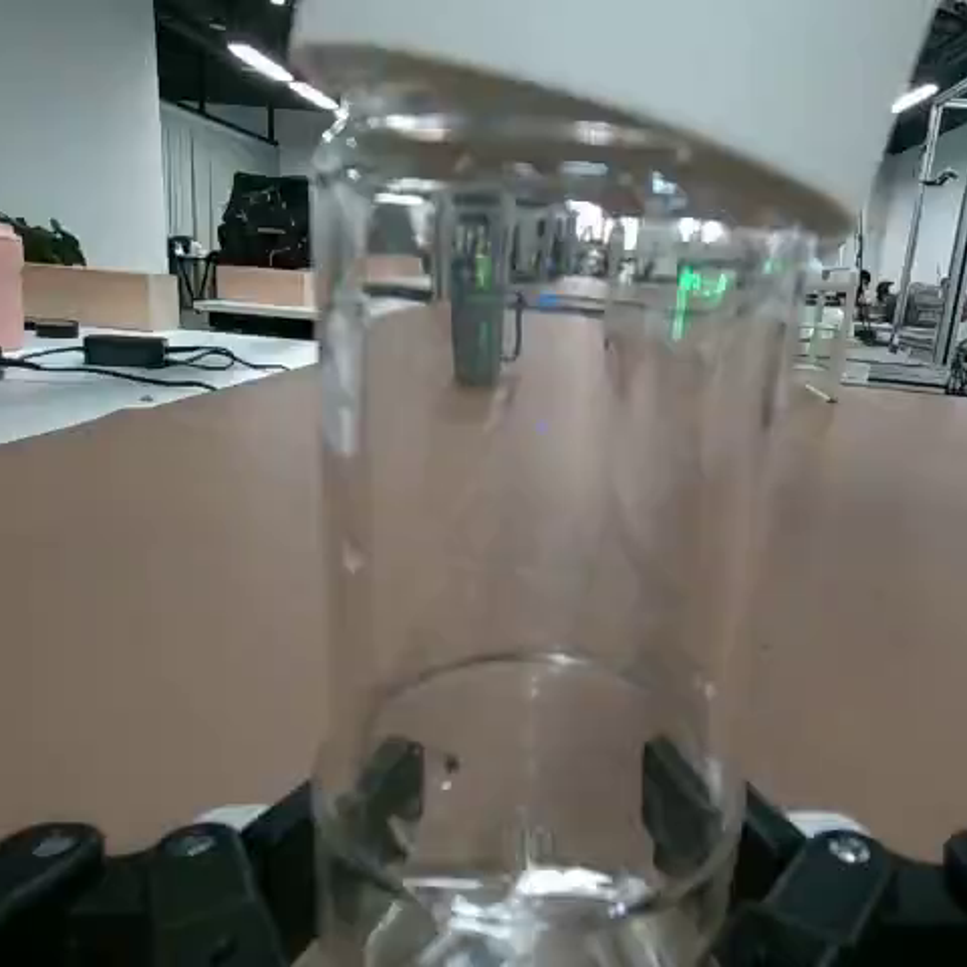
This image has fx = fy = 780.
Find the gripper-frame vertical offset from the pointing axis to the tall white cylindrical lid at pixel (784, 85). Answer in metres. up by 0.101
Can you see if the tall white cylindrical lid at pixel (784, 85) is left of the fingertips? no
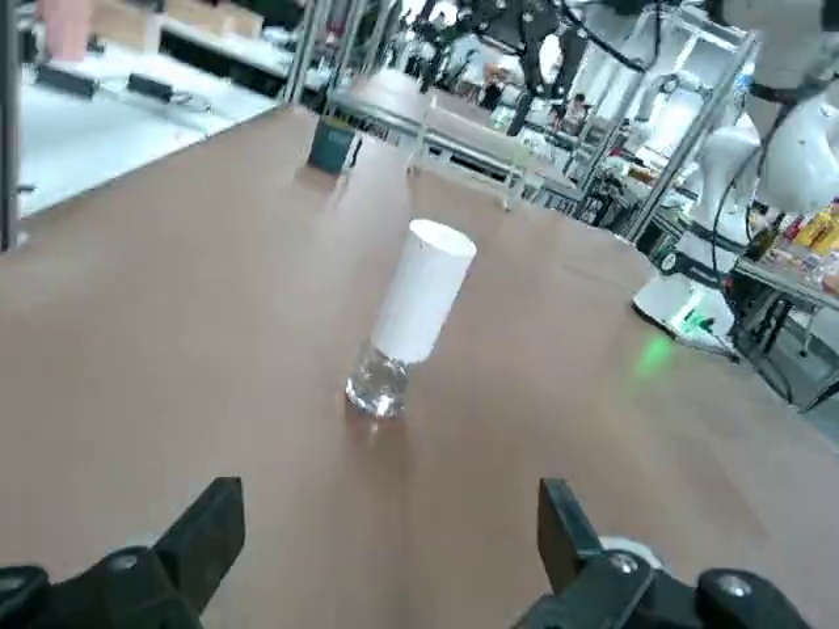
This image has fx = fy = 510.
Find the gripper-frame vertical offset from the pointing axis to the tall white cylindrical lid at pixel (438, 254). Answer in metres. up by 0.071
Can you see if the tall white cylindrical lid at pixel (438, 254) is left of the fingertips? no
